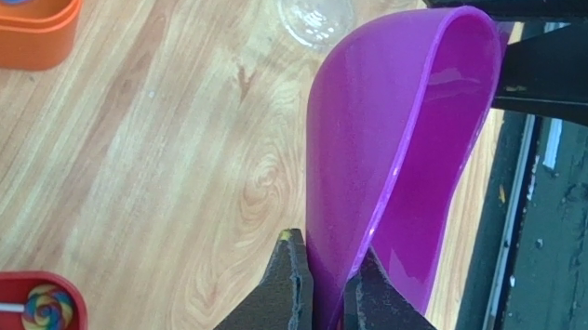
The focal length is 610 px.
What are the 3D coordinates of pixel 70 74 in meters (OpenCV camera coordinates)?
(-0.126, -0.051, 0.352)

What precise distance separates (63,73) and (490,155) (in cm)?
31.0

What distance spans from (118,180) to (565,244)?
1.129 feet

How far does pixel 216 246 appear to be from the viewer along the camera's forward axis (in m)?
0.362

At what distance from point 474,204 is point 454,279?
0.061 m

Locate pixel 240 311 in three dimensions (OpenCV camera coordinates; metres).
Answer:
(-0.008, 0.023, 0.095)

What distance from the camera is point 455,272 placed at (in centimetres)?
42.7

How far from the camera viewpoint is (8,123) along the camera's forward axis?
33.3 centimetres

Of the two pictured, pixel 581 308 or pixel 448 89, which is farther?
pixel 581 308

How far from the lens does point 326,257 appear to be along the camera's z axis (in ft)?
0.380

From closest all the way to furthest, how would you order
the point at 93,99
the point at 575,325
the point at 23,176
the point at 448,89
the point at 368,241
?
the point at 368,241 < the point at 448,89 < the point at 23,176 < the point at 93,99 < the point at 575,325

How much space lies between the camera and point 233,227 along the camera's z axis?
0.370 metres

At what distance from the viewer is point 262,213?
1.243 ft

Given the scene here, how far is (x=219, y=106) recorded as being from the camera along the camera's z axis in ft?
1.260

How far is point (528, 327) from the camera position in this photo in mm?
440

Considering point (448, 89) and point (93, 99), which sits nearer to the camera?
point (448, 89)

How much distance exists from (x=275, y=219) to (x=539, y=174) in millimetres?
235

